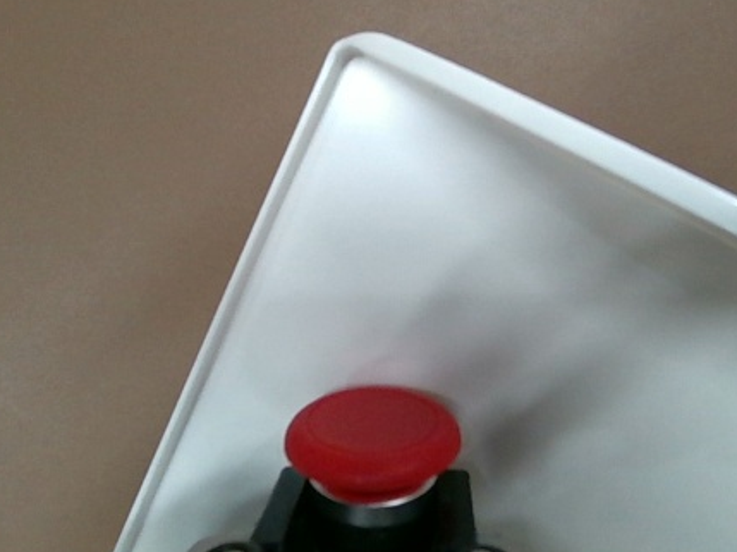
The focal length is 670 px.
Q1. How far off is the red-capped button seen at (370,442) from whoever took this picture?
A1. 14 centimetres

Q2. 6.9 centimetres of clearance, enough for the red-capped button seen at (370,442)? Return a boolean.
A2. True

